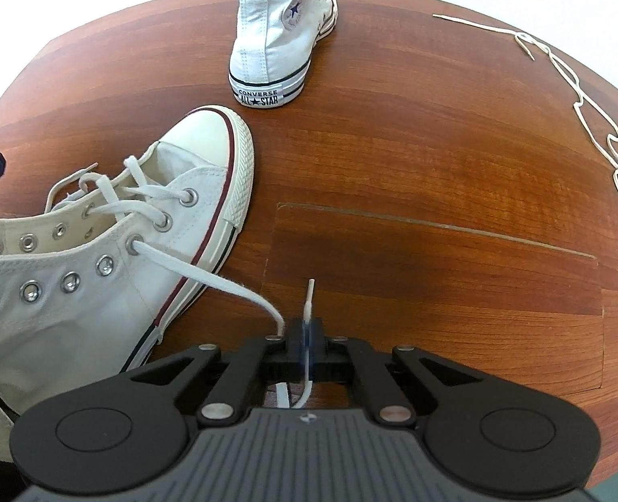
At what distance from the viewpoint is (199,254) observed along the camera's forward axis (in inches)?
6.61

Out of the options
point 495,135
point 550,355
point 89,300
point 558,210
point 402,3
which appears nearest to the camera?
point 89,300

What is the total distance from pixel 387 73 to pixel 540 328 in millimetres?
272

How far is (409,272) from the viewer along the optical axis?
0.624ft

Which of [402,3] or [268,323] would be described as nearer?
[268,323]

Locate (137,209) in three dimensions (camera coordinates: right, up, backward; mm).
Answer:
(-92, 22, -143)

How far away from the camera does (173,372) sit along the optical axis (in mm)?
80

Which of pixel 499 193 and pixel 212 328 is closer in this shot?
pixel 212 328

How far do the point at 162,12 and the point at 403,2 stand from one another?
0.412 meters

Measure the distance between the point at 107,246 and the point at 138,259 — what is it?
2.1 cm

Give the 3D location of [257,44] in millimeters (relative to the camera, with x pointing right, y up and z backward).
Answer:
(-38, 154, -186)

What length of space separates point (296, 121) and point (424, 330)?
0.190m

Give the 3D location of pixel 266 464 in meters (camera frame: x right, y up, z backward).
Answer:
(-0.007, -0.034, -0.039)

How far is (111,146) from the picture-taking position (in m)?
0.240

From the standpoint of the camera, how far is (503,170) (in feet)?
0.725

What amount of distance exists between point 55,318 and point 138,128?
21.9cm

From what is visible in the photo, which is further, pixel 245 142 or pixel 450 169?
pixel 450 169

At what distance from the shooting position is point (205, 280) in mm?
149

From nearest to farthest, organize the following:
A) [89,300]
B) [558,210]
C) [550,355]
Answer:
[89,300] < [550,355] < [558,210]

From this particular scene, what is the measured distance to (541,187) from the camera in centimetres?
21.6

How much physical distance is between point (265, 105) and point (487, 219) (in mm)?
204

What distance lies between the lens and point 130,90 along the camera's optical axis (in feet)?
0.892

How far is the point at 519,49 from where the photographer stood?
31.5 cm
